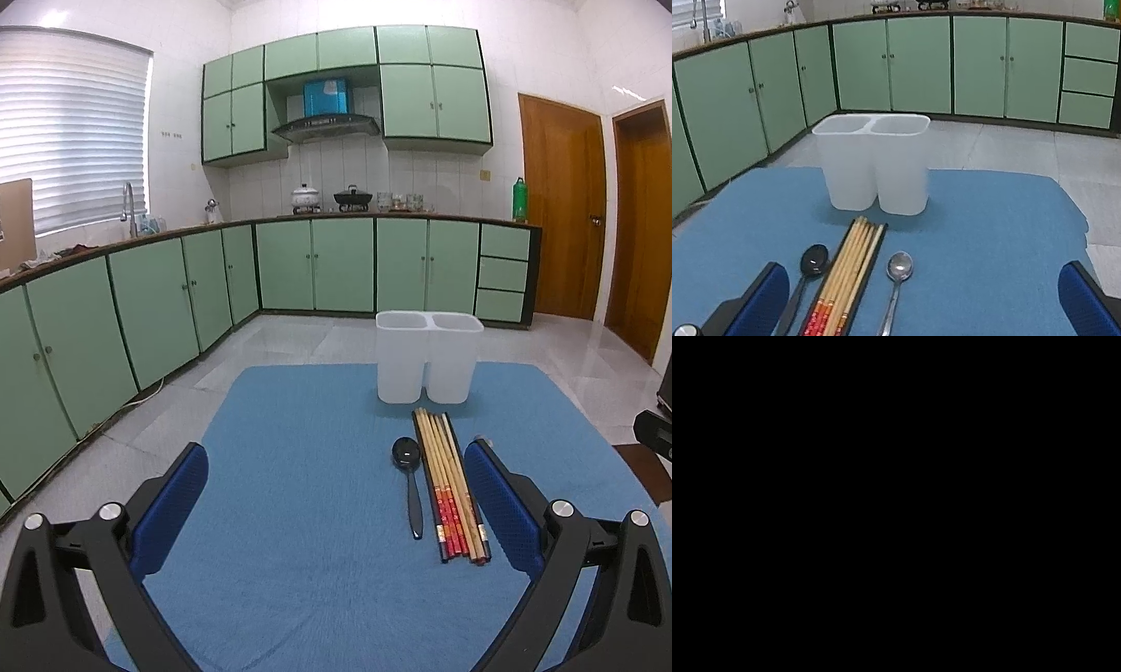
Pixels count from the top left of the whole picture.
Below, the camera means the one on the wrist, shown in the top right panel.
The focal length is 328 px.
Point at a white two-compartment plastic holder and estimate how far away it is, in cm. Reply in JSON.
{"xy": [875, 168], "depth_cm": 42.1}
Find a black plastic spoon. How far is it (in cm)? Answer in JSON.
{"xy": [814, 260], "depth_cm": 34.6}
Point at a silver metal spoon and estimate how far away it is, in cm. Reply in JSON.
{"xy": [892, 309], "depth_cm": 30.3}
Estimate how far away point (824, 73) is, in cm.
223.7
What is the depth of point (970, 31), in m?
1.927
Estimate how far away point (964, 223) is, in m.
0.426
